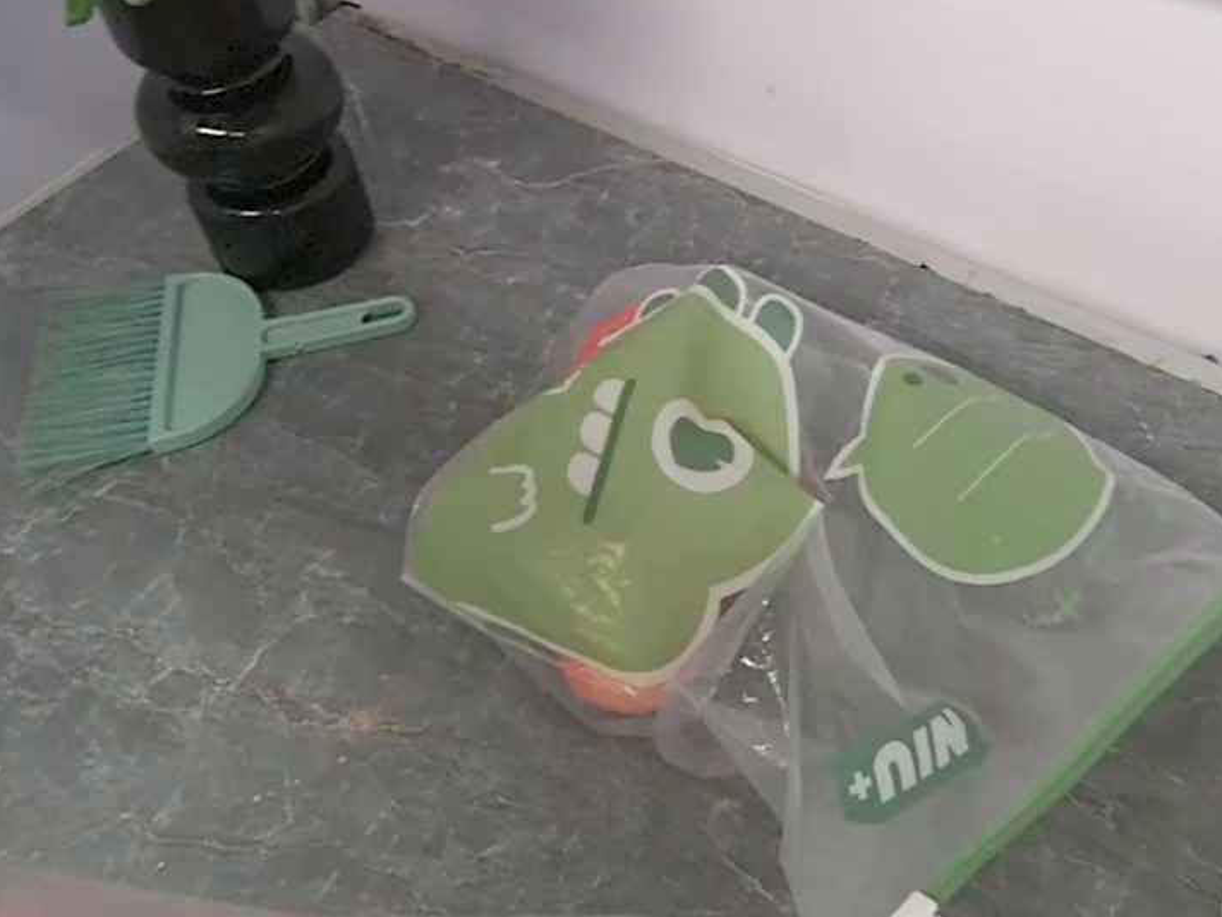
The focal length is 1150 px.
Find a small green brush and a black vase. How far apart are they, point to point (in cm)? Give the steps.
Small green brush: at (150, 366), depth: about 61.0 cm
Black vase: at (241, 100), depth: about 58.7 cm
Gap in the image plane: about 13.8 cm
Depth gap = 61.0 - 58.7 = 2.3 cm
Total distance = sqrt(gap in the image plane^2 + depth gap^2) = sqrt(13.8^2 + 2.3^2) = 14.0 cm
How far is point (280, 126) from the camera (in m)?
0.597
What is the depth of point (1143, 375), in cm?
60.6
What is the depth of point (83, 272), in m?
0.664
